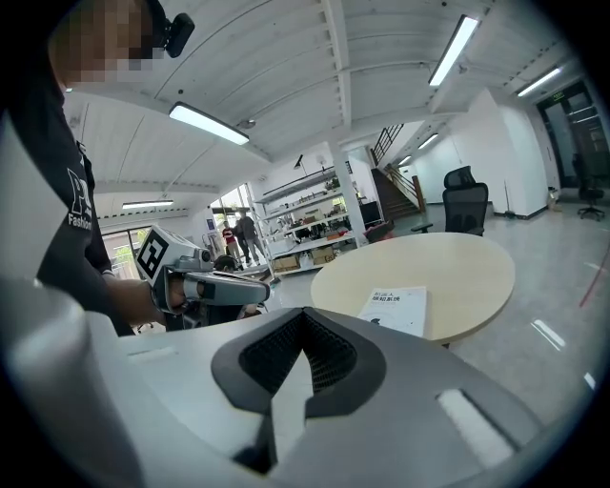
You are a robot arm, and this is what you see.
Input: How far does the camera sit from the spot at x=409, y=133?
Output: 3.28 meters
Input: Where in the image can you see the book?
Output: x=396, y=308
